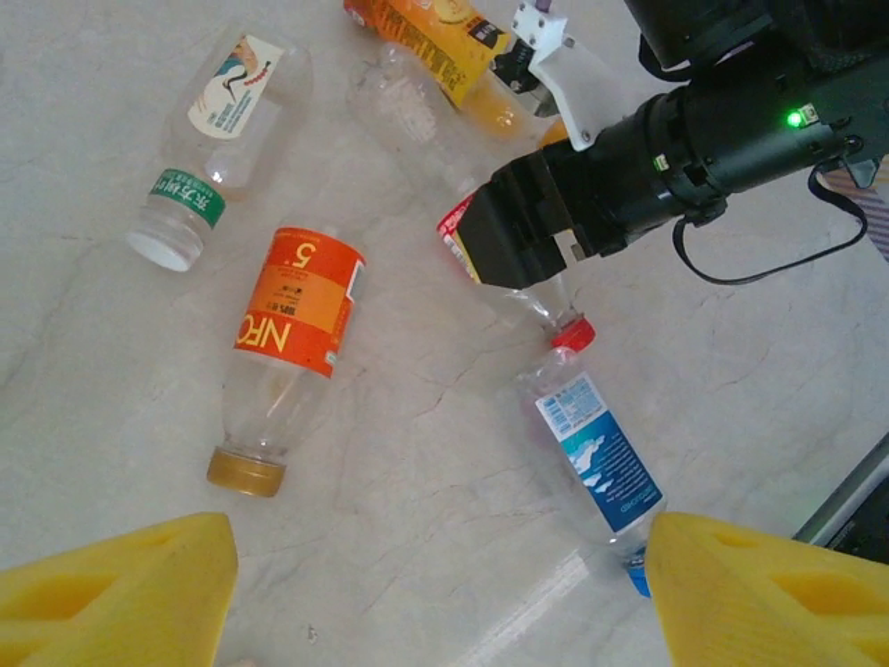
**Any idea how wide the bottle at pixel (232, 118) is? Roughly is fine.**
Roughly 7 centimetres.

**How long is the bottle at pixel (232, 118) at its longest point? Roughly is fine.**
16 centimetres end to end.

